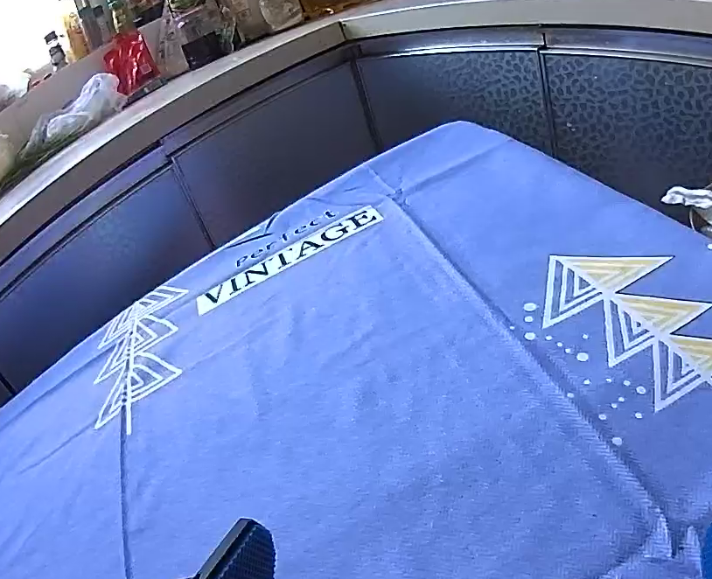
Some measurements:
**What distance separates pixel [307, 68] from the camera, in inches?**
The range from the camera to pixel [307, 68] is 34.2 inches.

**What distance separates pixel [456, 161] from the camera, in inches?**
The range from the camera to pixel [456, 161] is 18.8 inches.

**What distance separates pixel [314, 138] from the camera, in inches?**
The range from the camera to pixel [314, 138] is 36.1 inches.

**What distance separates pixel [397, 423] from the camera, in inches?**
The range from the camera to pixel [397, 423] is 10.8 inches.

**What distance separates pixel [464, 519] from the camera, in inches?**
The range from the camera to pixel [464, 519] is 8.6 inches.

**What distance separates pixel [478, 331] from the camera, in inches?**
The range from the camera to pixel [478, 331] is 11.9 inches.

